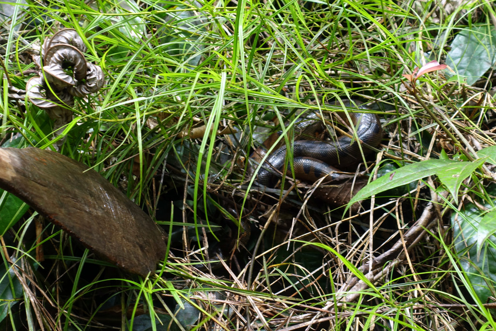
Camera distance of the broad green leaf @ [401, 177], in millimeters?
Approximately 671 mm.
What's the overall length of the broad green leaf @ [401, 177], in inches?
Approximately 6.3 in.
